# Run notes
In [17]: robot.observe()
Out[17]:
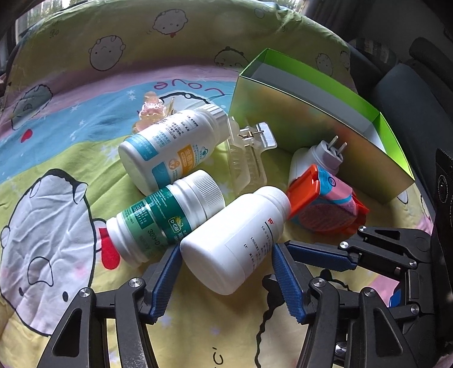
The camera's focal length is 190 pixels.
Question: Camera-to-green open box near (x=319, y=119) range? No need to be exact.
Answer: 17 cm

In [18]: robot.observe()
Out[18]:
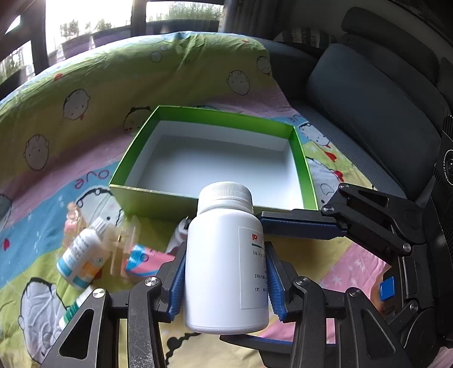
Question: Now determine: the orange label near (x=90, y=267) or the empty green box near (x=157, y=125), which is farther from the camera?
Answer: the empty green box

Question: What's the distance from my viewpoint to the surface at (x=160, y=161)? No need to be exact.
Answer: 33 cm

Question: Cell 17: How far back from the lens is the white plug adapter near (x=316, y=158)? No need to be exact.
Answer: 16 cm

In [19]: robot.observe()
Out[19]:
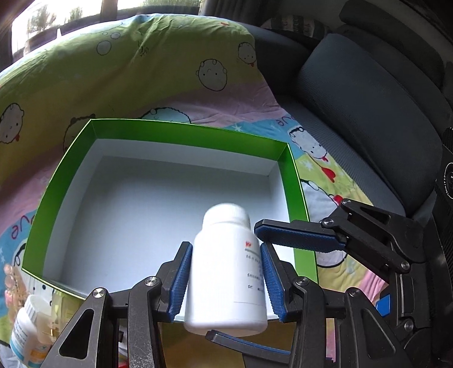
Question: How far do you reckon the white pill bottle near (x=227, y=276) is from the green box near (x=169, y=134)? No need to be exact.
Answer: 19 cm

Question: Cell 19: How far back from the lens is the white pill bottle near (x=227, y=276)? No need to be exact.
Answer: 8 cm

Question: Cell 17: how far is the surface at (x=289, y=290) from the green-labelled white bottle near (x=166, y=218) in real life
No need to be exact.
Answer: 8 cm

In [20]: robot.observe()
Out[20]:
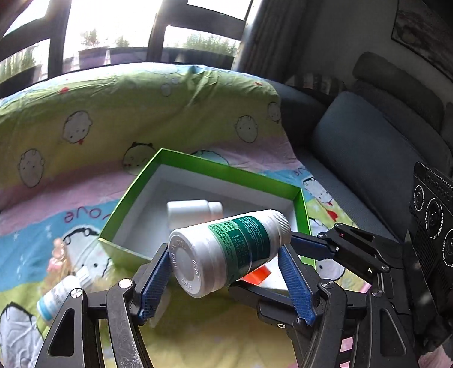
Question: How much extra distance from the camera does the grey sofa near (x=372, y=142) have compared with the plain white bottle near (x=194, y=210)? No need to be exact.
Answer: 26 cm

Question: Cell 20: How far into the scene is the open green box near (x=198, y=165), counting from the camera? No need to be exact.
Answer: 33 cm

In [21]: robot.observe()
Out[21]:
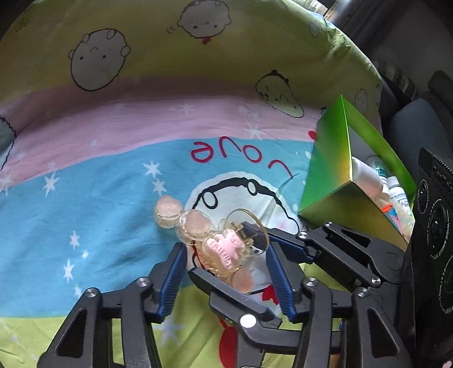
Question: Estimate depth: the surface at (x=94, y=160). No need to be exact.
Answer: 13 cm

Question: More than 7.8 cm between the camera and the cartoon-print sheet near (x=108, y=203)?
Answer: yes

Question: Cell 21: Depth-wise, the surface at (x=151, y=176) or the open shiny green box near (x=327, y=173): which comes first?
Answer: the surface at (x=151, y=176)

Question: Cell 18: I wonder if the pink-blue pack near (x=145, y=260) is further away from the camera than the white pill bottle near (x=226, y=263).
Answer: yes

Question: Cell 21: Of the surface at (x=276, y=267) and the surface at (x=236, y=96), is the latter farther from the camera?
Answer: yes

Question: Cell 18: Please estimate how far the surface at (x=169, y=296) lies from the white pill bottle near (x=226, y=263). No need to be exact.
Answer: 3 cm

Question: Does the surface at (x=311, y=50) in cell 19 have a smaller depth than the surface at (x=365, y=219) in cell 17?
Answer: no

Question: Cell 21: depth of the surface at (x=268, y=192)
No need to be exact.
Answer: 17 cm

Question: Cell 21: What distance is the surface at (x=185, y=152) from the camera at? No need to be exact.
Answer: 16 cm

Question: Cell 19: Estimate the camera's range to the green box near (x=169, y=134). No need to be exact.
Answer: 22 cm

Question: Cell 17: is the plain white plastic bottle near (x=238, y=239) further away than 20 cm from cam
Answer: no

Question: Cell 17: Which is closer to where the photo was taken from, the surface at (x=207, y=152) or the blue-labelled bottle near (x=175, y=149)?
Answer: the blue-labelled bottle near (x=175, y=149)

